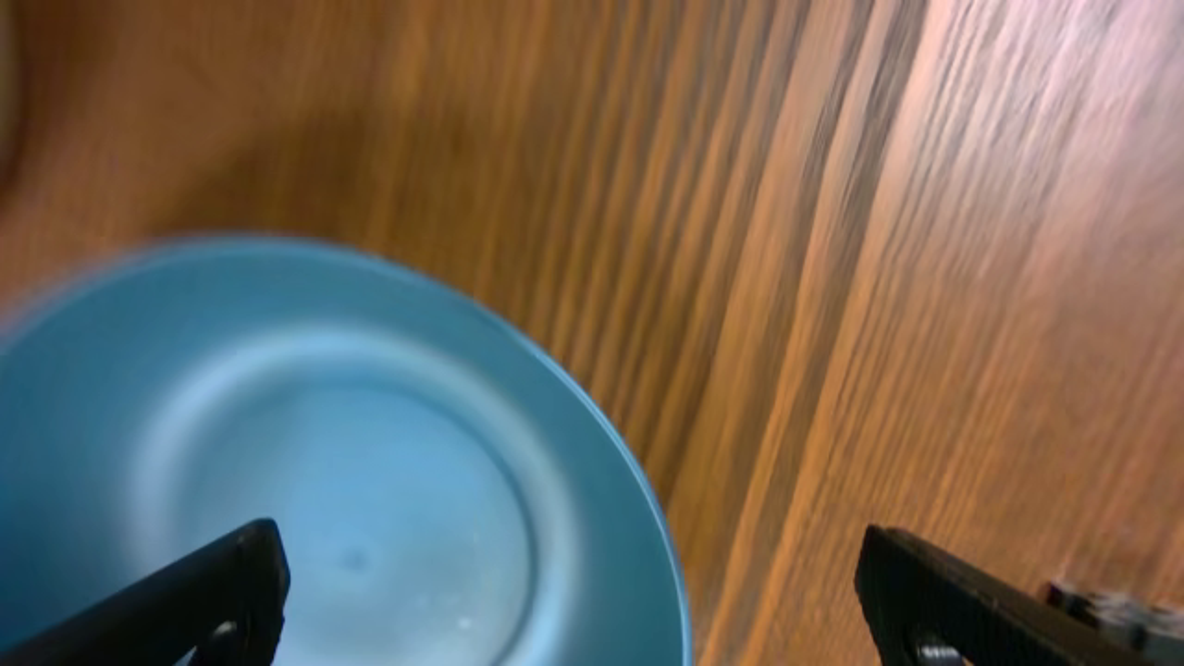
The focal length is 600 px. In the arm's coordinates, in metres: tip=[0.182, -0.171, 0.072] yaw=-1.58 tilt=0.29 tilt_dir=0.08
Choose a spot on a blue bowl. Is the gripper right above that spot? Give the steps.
Blue bowl: pixel (256, 378)
Spot straight below the gripper: (595, 409)
Gap right in the image: about -0.100 m
Gap up in the image: about 0.009 m
Image right, in the arm's axes = (cos(yaw), sin(yaw)) = (cos(-1.58), sin(-1.58)) = (-0.009, -1.000)
Image up, in the arm's axes = (-sin(yaw), cos(yaw)) = (1.000, -0.009)
Move = gap right * image right + gap up * image up = -0.100 * (-0.009, -1.000) + 0.009 * (1.000, -0.009) = (0.010, 0.100) m
New position = tip + move = (0.182, -0.171) + (0.010, 0.100) = (0.192, -0.071) m
Length of the move = sqrt(0.010^2 + 0.100^2) = 0.100 m
Lined up (within 0.02 m)? 0.100 >= 0.02, so no
